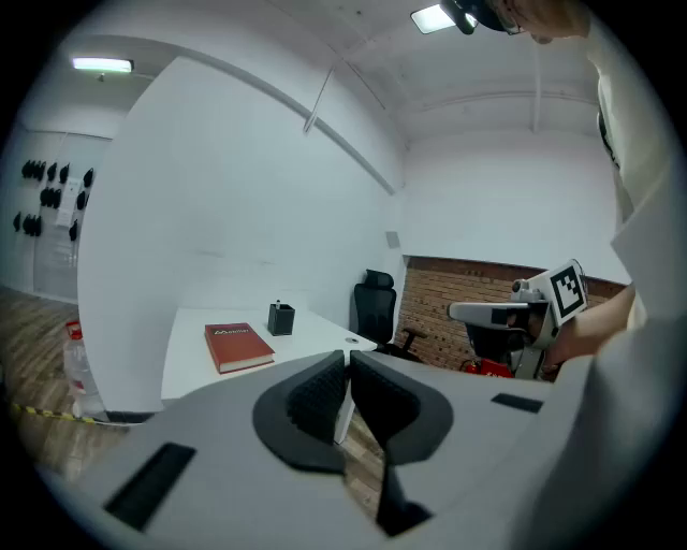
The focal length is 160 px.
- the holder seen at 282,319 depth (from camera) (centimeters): 62.6
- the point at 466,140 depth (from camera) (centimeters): 131.9
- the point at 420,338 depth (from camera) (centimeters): 166.4
